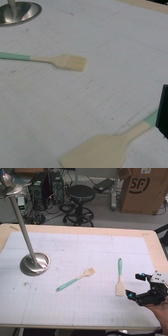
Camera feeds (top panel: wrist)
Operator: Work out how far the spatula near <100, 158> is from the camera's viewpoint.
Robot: 197 mm
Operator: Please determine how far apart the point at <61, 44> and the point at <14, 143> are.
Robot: 213 mm
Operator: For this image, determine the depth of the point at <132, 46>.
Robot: 345 mm
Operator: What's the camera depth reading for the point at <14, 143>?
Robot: 205 mm
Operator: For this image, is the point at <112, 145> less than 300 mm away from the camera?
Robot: yes
